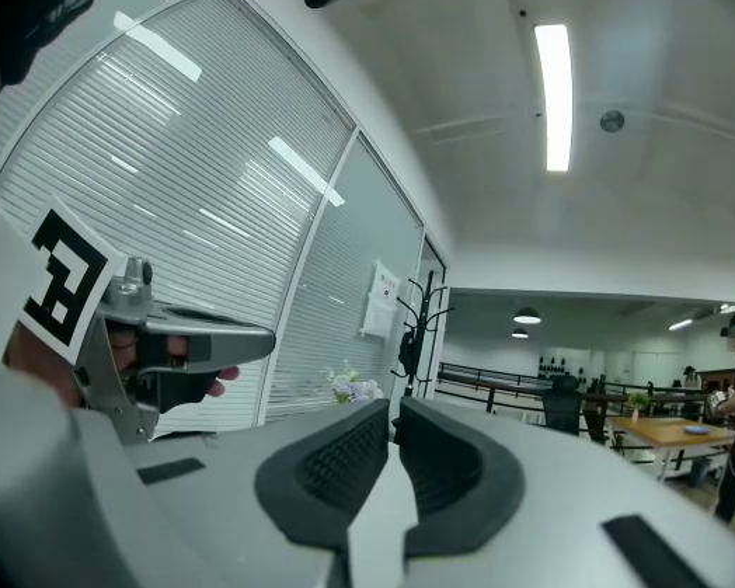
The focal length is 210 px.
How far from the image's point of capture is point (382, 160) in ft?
4.154

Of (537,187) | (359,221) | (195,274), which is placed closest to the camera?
(195,274)

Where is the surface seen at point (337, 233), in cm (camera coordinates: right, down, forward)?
(-15.7, -30.6, 105.9)

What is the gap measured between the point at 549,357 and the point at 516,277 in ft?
15.394

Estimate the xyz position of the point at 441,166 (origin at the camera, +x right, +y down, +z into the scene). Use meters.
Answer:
(0.841, -1.522, 2.183)

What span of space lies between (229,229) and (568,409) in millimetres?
2698

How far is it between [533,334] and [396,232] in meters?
5.841

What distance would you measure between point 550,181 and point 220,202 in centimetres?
326.9

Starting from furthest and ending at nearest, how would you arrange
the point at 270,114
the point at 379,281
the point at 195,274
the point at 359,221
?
the point at 379,281
the point at 359,221
the point at 270,114
the point at 195,274

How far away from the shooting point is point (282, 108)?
28.87 inches

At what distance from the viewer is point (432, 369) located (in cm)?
231.4

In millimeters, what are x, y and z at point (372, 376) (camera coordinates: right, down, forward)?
(26, 551, 1355)

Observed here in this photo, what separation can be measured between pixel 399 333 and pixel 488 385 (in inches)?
55.48

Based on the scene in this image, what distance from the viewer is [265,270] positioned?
2.579ft

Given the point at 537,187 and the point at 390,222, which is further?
the point at 537,187

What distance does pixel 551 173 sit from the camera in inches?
71.17

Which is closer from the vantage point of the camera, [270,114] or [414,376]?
[270,114]

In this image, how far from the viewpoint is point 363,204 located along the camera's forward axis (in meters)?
1.203

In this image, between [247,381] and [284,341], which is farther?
[284,341]

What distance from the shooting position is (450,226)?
2.504 m

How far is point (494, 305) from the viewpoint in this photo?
18.301 ft

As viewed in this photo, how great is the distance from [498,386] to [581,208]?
2.479 metres

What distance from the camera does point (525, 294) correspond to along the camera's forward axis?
2.120 m
